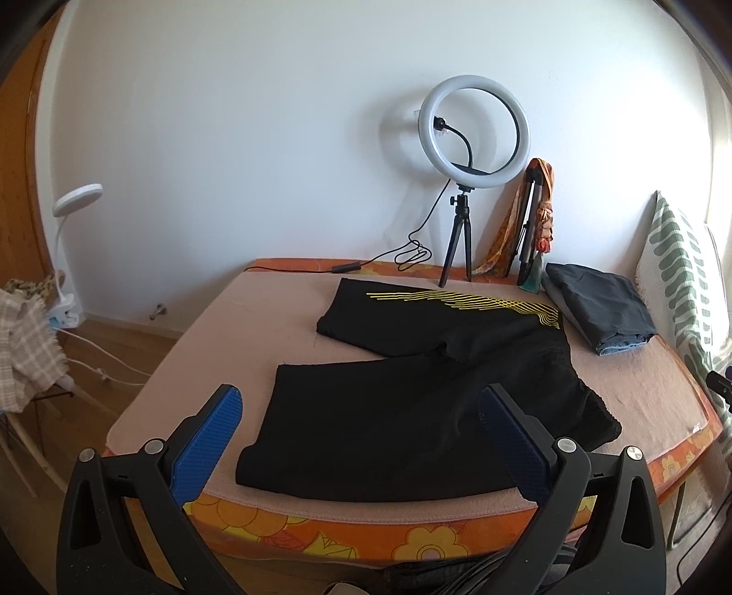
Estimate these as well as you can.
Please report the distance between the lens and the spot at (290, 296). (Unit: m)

Around 0.554 m

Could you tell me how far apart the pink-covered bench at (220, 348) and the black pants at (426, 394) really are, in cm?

Around 31.8 cm

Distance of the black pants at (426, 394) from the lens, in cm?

Around 32.5 cm

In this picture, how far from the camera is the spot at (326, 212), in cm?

Around 67.2 cm

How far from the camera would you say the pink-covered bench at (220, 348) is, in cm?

Around 40.8 cm

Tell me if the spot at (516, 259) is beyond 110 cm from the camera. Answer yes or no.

No

